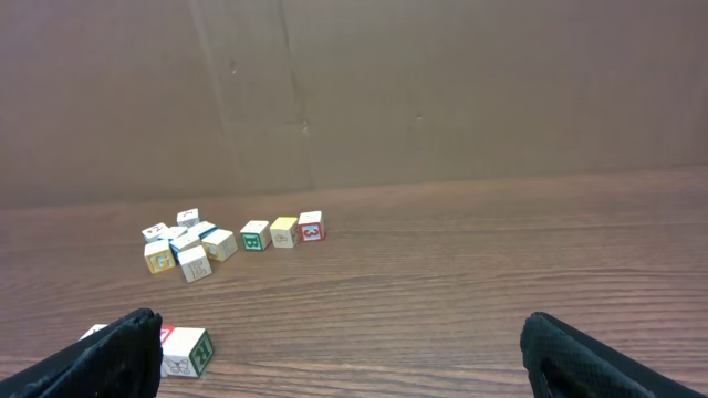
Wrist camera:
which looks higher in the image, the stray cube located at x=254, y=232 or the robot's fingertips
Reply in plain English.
In the image, the stray cube located at x=254, y=232 appears higher than the robot's fingertips.
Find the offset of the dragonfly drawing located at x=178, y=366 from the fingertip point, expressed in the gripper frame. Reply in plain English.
The hand-frame displacement from the fingertips to the dragonfly drawing located at x=178, y=366 is 5.9 inches to the left, 7.4 inches down and 5.7 inches forward.
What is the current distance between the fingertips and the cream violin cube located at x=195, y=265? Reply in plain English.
The gap between the jaw tips and the cream violin cube located at x=195, y=265 is about 15.5 inches.
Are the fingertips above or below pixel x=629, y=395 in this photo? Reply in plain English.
The fingertips appear above pixel x=629, y=395 in the photo.
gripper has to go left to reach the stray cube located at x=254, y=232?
yep
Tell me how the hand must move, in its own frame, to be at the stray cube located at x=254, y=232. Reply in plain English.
The TCP reaches the stray cube located at x=254, y=232 after a tool-frame translation of 5.1 inches to the left, 6.7 inches down and 13.4 inches forward.
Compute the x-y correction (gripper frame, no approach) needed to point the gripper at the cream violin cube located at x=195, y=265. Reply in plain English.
The sideways and vertical offset from the gripper's axis to the cream violin cube located at x=195, y=265 is 7.5 inches to the left and 7.3 inches down.
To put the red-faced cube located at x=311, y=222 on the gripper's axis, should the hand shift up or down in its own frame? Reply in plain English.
For pointing at the red-faced cube located at x=311, y=222, the required vertical shift in the tool frame is down.
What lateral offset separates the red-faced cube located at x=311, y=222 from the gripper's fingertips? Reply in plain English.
The horizontal offset in the image from the tool tip to the red-faced cube located at x=311, y=222 is 2.2 inches to the left.
